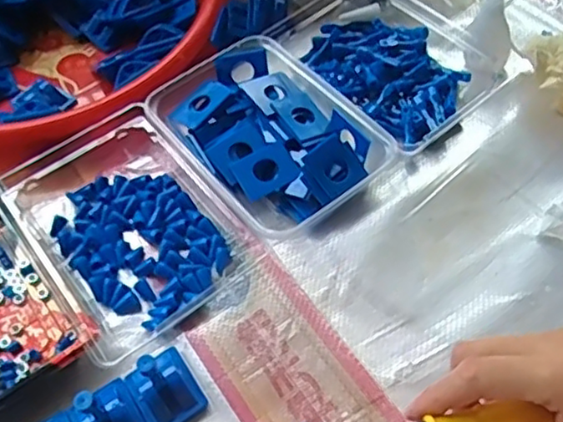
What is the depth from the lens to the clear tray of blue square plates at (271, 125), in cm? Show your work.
Opposite edges: (200, 63), (341, 206)
Physical size across the line of sight ≈ 14.5 cm
Apparent size = sqrt((341 - 200)^2 + (206 - 63)^2) = 201 px
Focal length ≈ 640 px
Depth = focal length * physical size / apparent size = 640 * 14.5 / 201 = 46.2 cm
